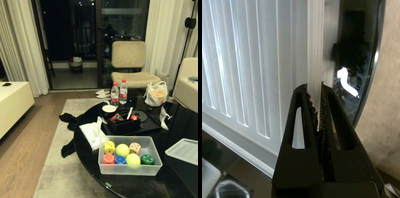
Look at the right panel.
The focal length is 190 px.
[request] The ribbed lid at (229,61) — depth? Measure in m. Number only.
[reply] 0.206
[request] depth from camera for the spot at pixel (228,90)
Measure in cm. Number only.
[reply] 22.0
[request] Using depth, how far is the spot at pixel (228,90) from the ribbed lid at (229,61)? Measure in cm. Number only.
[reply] 3.4
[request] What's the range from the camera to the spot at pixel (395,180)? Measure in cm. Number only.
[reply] 73.0
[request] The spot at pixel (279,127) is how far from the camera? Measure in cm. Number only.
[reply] 18.8
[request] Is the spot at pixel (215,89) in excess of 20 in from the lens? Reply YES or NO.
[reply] NO
